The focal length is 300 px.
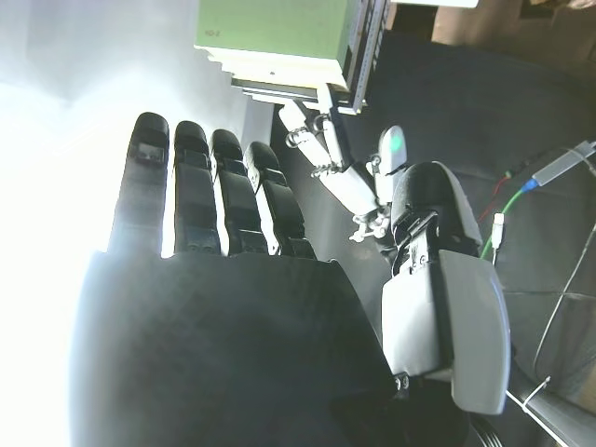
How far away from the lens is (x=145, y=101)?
19.15 inches

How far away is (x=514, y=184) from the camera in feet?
2.429

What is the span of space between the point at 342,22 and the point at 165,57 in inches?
13.96

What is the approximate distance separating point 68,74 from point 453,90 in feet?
2.559

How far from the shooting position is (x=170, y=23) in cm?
48.3

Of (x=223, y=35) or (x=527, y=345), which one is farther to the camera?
(x=527, y=345)

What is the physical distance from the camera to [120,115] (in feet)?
1.491

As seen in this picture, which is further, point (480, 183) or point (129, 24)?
point (480, 183)

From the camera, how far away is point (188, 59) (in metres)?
0.537

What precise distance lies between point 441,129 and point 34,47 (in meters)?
0.787

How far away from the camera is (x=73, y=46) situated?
0.368 meters

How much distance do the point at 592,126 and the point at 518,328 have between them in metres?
0.557

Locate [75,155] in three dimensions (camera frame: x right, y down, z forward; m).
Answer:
(-0.319, -0.122, 0.408)

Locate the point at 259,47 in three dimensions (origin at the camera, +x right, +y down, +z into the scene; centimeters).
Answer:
(-4.4, -21.4, 32.1)

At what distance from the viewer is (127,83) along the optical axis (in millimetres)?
450

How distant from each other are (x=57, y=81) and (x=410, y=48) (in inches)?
28.25

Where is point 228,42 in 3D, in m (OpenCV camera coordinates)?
(-0.080, -0.226, 0.329)

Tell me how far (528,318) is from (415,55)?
0.770 m

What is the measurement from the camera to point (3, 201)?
341mm

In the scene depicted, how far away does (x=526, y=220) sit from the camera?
77.0cm
